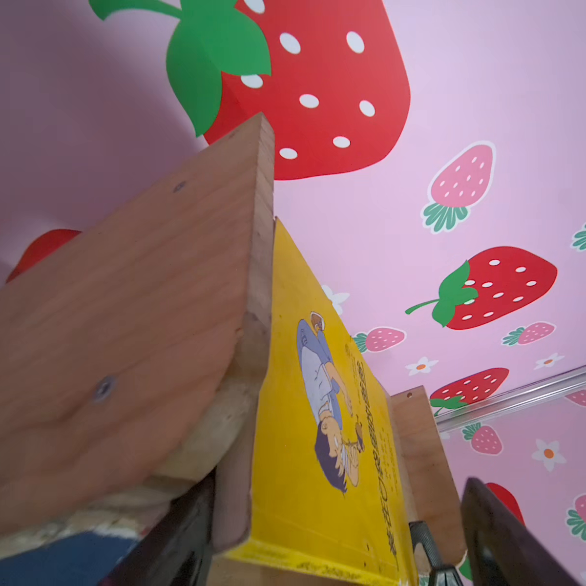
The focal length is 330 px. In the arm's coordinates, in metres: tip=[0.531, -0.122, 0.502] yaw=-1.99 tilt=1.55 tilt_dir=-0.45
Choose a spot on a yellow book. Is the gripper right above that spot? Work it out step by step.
Yellow book: pixel (309, 505)
Where the gripper would land: (269, 524)
Offset right in the picture: about 0.025 m
Offset up in the picture: about 0.020 m
Picture right, in the arm's axes = (cos(yaw), sin(yaw)) = (cos(-1.99), sin(-1.99)) = (-0.407, -0.913)
Picture up, in the arm's axes = (-sin(yaw), cos(yaw)) = (0.913, -0.407)
Move = offset right * picture right + offset up * picture up = 0.025 * (-0.407, -0.913) + 0.020 * (0.913, -0.407) = (0.008, -0.031) m
Target = tip + move = (0.531, -0.122) + (0.008, -0.031) = (0.539, -0.153) m
Length of the move = sqrt(0.008^2 + (-0.031)^2) = 0.032 m
Lined up (within 0.02 m)? 0.032 >= 0.02, so no
